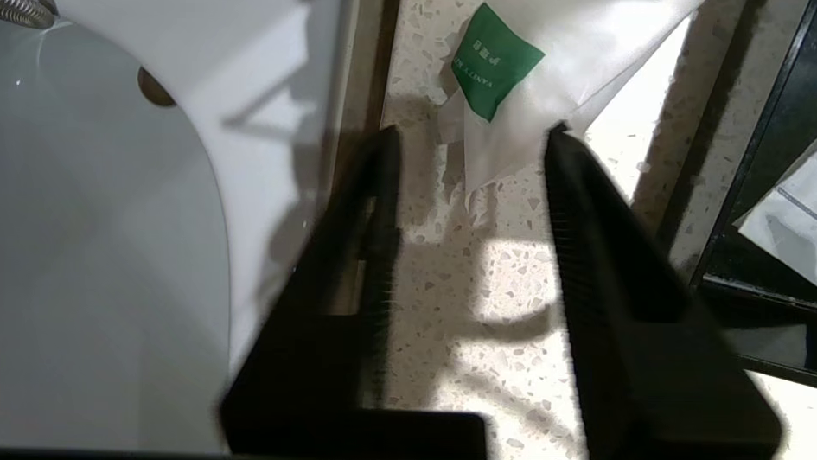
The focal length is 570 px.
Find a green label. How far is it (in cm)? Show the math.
Location: (497, 58)
Endpoints: (462, 91), (511, 31)
Size in the image = sqrt((511 - 462)**2 + (91 - 31)**2) = 77 px
True size ~ 2.3 cm
Depth = focal length * true size / size in the image = 570 * 2.3 / 77 = 17.0 cm
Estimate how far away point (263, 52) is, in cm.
43.9
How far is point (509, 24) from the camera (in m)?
0.161
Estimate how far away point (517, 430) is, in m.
0.232
